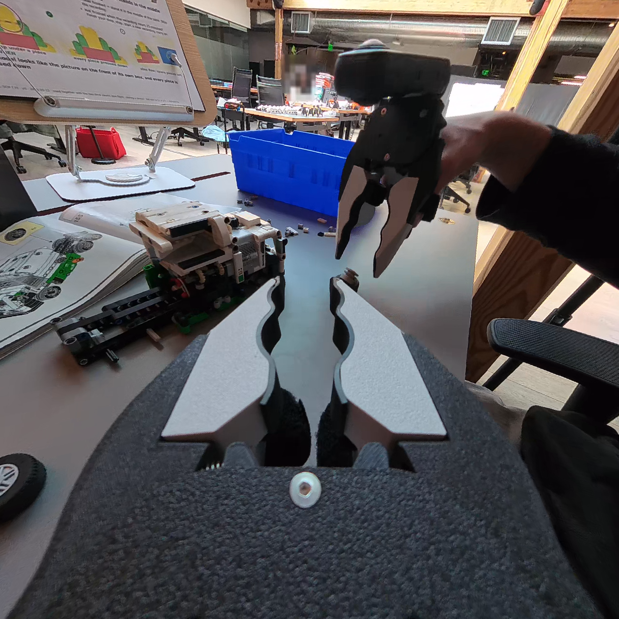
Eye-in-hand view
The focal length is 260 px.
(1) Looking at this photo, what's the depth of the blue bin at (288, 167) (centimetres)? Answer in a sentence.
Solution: By my estimate, the blue bin at (288, 167) is 47.7cm from the camera.
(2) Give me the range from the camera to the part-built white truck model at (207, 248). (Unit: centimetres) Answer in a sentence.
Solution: Along the camera's viewing axis, the part-built white truck model at (207, 248) is 23.5cm out.
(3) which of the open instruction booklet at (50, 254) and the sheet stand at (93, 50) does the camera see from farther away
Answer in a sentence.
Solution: For the open instruction booklet at (50, 254) versus the sheet stand at (93, 50), the deeper object is the sheet stand.
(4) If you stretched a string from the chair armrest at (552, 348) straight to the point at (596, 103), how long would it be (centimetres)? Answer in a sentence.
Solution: The chair armrest at (552, 348) and the point at (596, 103) sit about 54.9cm from each other.
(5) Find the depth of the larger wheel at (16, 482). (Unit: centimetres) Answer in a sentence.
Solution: The camera's distance to the larger wheel at (16, 482) comes out to 13.1cm.
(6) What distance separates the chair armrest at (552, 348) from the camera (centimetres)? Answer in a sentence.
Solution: In this image, the depth of the chair armrest at (552, 348) is roughly 33.7cm.
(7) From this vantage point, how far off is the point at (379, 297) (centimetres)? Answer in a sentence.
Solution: The point at (379, 297) sits 31.4cm from the camera.
